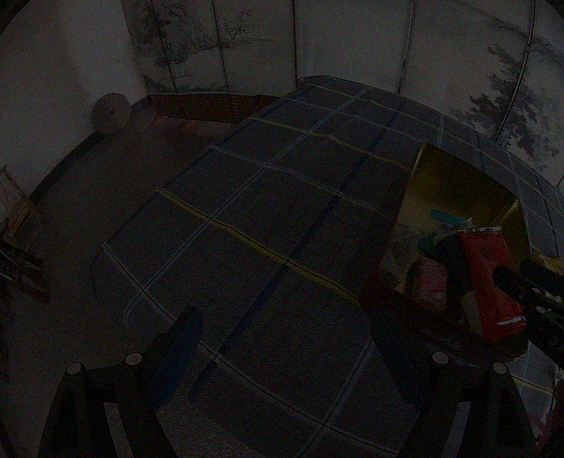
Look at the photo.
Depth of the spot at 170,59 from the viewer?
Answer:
approximately 122.0cm
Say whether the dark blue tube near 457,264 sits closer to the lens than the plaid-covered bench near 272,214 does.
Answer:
yes
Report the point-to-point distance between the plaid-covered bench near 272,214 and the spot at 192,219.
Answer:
approximately 9.4cm
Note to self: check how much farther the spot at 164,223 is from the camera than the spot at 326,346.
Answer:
approximately 8.7cm
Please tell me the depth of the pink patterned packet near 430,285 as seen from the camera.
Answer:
approximately 17.0cm
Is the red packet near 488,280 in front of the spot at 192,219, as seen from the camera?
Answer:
yes
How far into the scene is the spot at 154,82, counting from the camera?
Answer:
approximately 146.4cm
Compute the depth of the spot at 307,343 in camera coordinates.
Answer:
approximately 17.5cm
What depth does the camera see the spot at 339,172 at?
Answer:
approximately 30.0cm
